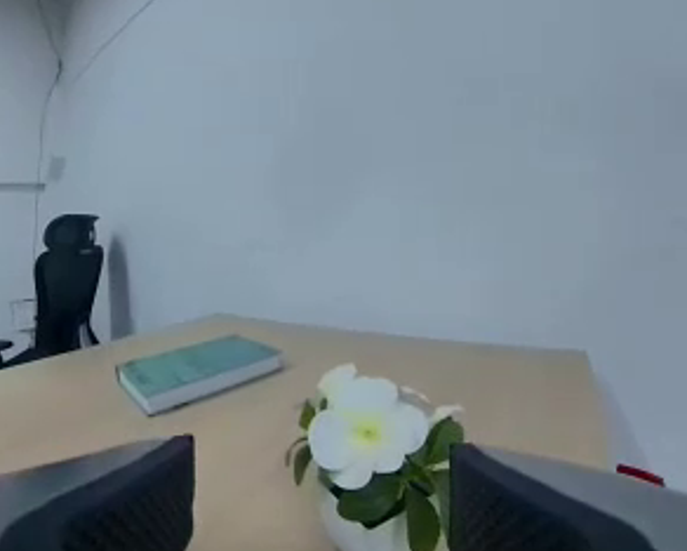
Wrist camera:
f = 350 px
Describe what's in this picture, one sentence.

A gripper's two dark fingers point over a light wood table holding a green-covered book and a white flower in a white pot, with a desk chair and pale walls behind.

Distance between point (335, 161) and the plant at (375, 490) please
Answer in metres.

approximately 0.779 m

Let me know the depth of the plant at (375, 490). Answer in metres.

approximately 0.189 m

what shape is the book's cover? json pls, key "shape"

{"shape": "rectangular"}

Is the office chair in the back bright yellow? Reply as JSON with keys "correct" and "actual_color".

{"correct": false, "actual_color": "black"}

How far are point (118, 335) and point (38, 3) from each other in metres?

approximately 2.384 m

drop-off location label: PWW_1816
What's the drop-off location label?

The drop-off location label is PWW_1816.

